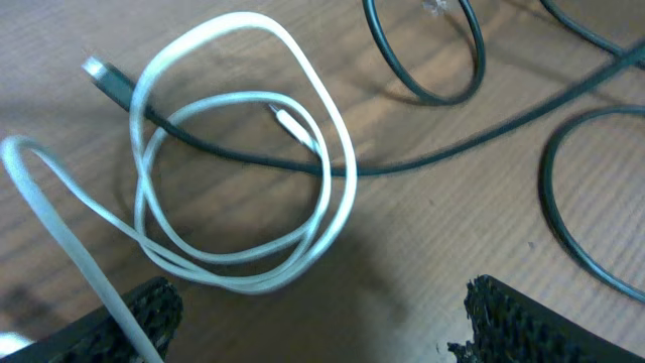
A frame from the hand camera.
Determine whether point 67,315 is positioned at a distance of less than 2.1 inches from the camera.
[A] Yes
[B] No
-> [B]
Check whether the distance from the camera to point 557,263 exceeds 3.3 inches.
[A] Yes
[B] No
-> [A]
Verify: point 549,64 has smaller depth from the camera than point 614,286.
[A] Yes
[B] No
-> [B]
